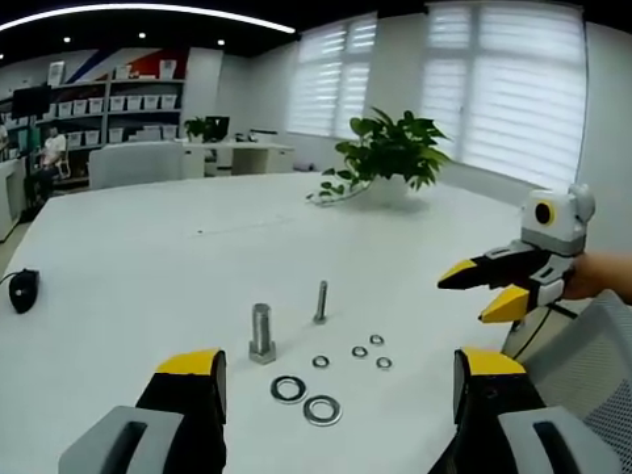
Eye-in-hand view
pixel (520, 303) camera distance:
0.2 m
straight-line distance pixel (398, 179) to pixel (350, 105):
2.5 m
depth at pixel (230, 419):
0.2 m
